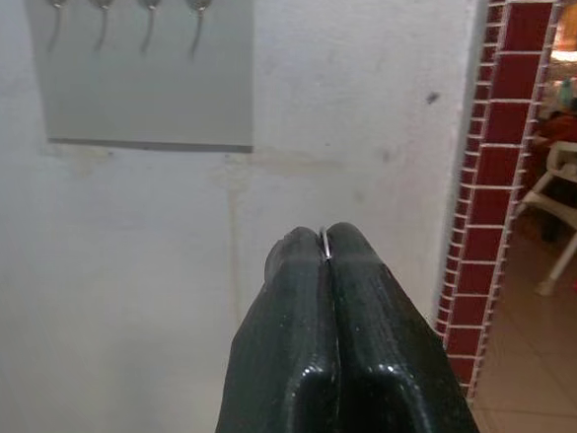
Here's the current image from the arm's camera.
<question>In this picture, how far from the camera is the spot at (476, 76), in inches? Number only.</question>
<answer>16.8</answer>
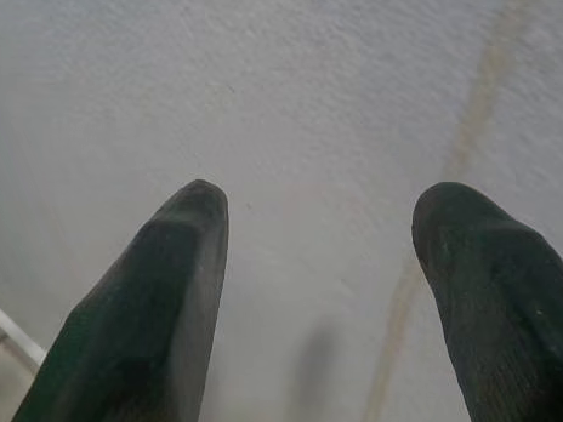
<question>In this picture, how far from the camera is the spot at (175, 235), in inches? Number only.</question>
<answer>2.9</answer>
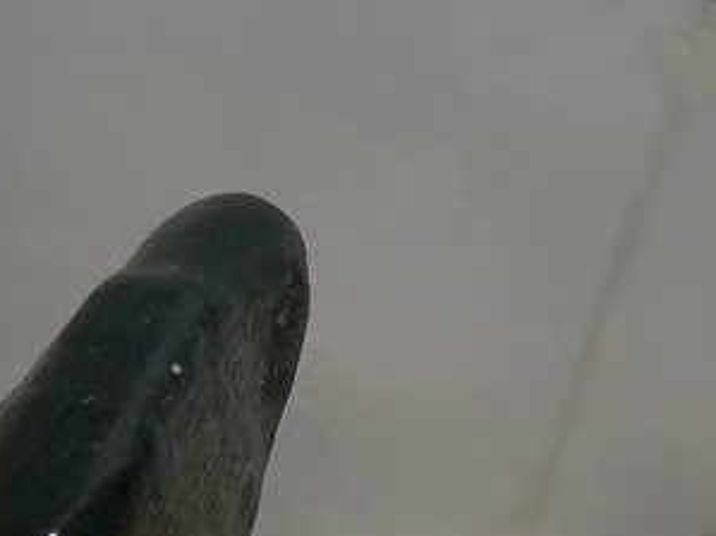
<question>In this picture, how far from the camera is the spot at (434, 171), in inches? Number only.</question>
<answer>21.0</answer>
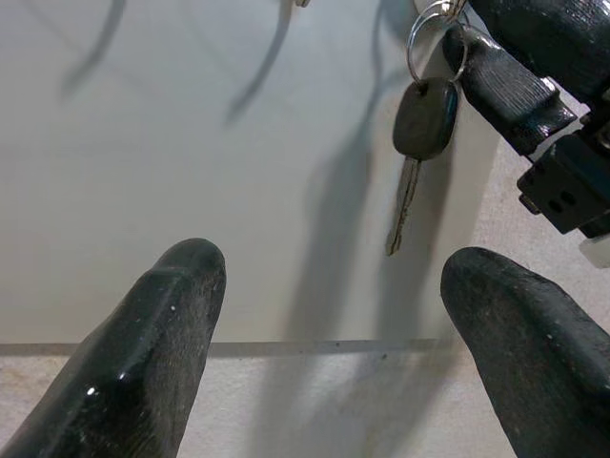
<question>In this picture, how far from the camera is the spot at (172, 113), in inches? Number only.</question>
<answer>6.2</answer>
